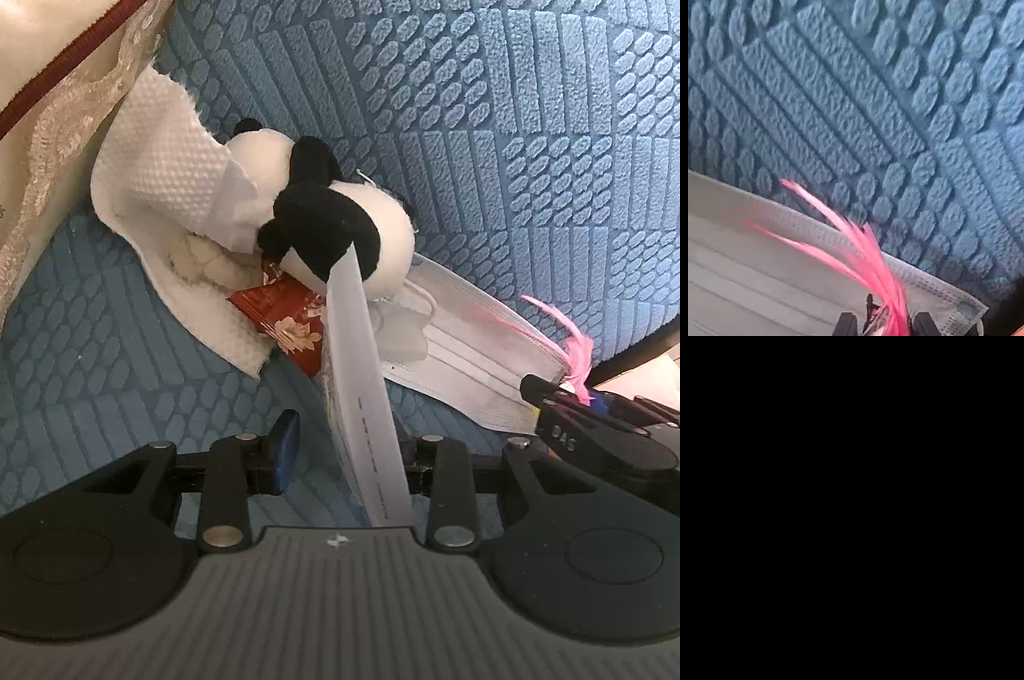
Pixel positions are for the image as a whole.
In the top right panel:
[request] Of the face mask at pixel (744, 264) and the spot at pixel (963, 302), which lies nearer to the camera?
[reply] The spot at pixel (963, 302)
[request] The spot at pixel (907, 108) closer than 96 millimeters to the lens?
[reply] Nope
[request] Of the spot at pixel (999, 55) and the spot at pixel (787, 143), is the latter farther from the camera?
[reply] Yep
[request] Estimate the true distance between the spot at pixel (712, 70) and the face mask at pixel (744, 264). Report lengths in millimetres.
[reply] About 88 millimeters
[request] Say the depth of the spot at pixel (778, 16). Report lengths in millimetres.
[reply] About 122 millimeters
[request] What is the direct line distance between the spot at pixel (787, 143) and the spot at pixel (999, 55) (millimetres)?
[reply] About 80 millimeters
